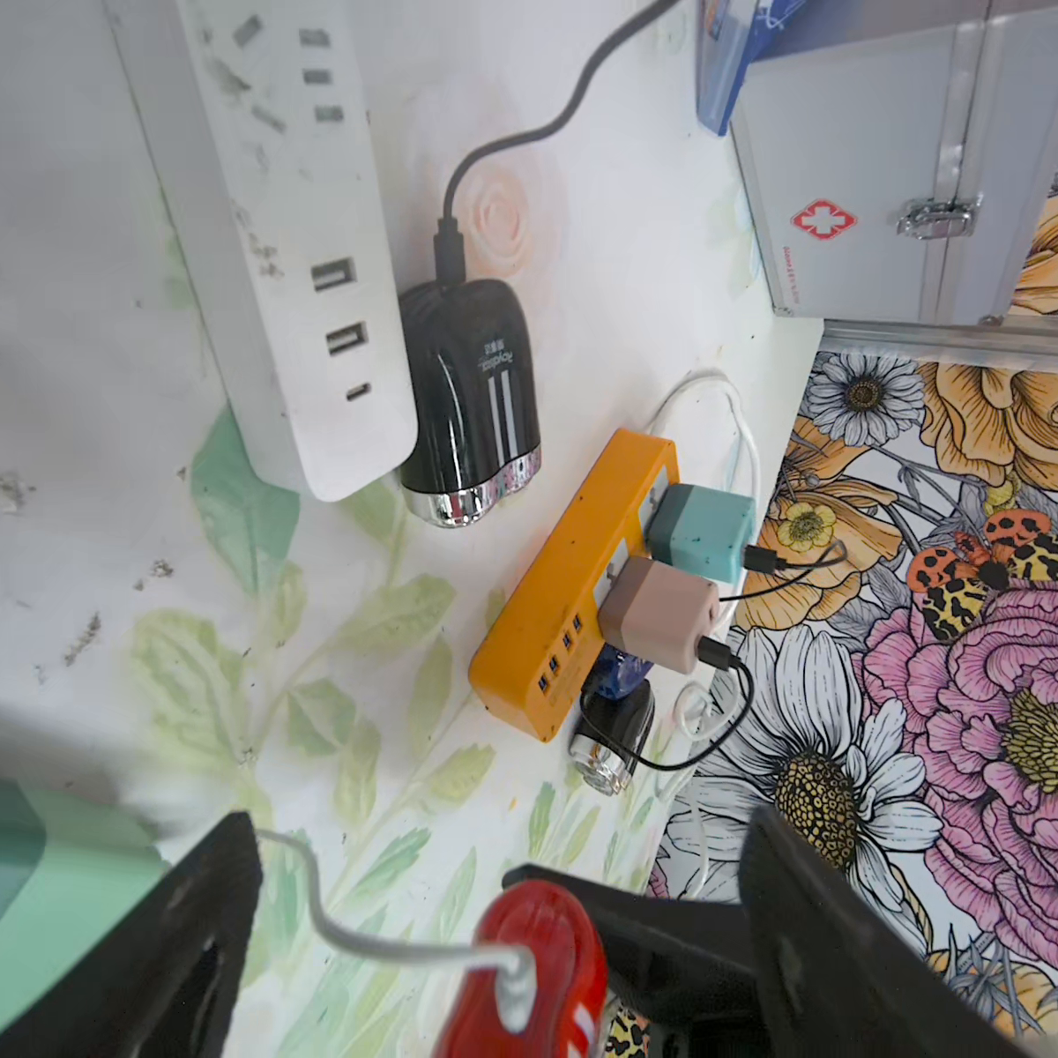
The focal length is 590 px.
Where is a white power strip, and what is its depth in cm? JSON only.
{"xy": [245, 71], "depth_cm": 11.4}
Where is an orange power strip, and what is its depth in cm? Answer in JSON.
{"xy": [539, 651], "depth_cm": 26.3}
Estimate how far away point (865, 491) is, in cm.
69.1
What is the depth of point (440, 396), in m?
0.177
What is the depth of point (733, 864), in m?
0.643
